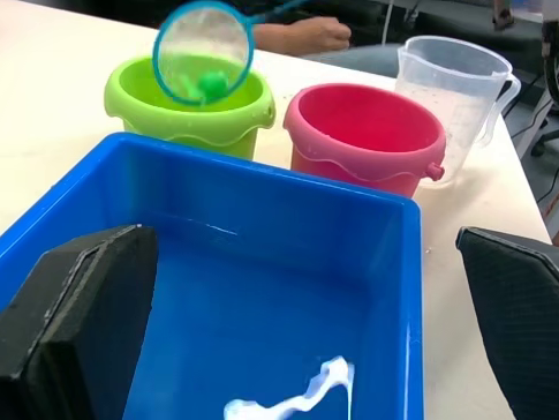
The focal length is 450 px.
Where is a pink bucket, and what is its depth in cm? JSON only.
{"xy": [356, 135], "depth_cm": 37.5}
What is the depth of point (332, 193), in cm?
27.1
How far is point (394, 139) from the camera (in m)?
0.360
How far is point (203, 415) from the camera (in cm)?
21.8
